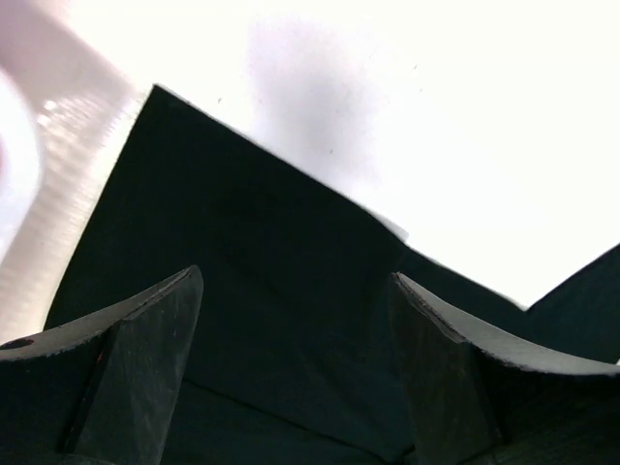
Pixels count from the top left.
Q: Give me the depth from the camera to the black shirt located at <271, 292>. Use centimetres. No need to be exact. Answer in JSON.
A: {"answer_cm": 32}
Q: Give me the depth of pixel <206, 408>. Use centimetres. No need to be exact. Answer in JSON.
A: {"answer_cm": 37}
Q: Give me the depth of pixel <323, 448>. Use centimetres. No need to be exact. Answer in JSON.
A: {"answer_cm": 45}
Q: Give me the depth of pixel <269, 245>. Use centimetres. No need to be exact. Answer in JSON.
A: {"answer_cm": 29}
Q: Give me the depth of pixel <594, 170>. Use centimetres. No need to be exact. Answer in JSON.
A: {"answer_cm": 33}
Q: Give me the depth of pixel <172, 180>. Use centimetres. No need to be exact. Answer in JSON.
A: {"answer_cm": 25}
